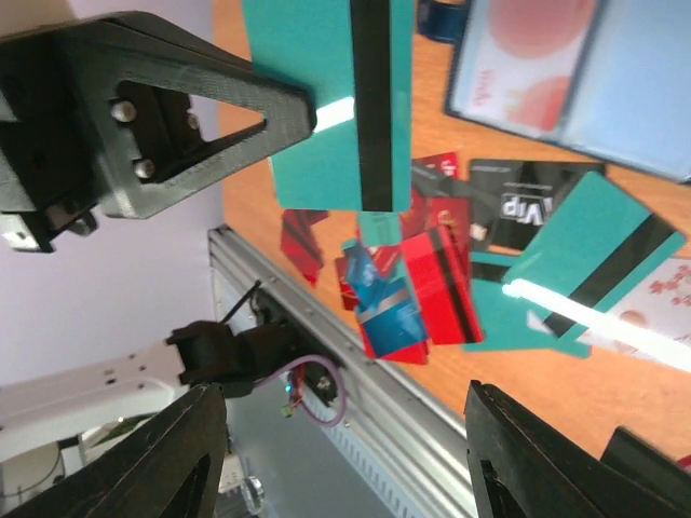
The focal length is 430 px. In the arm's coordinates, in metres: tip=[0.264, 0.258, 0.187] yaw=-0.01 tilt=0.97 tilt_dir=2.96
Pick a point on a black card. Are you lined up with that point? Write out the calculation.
Black card: at (531, 189)
Spot straight below the gripper: (669, 262)
Gap right in the image: about -0.072 m
Gap up in the image: about 0.024 m
Image right, in the arm's axes = (cos(yaw), sin(yaw)) = (cos(-0.01), sin(-0.01)) = (1.000, -0.010)
Image up, in the arm's axes = (-sin(yaw), cos(yaw)) = (0.010, 1.000)
Move = gap right * image right + gap up * image up = -0.072 * (1.000, -0.010) + 0.024 * (0.010, 1.000) = (-0.072, 0.025) m
Goal = tip + move = (0.264, 0.258) + (-0.072, 0.025) = (0.192, 0.283) m
Distance to move = sqrt((-0.072)^2 + 0.025^2) = 0.076 m
Lined up (within 0.02 m)? 0.076 >= 0.02, so no
